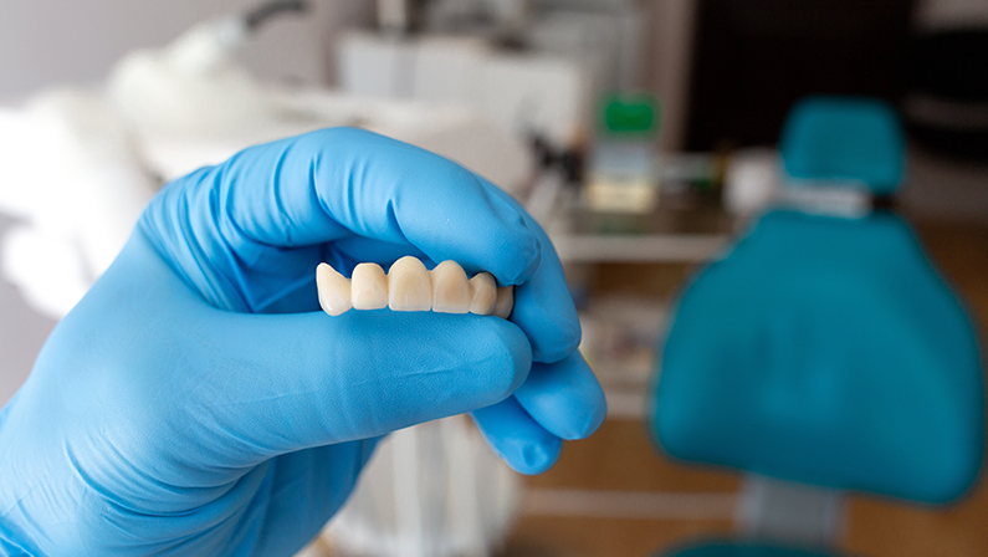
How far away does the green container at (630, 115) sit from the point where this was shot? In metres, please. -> Approx. 1.22 metres.
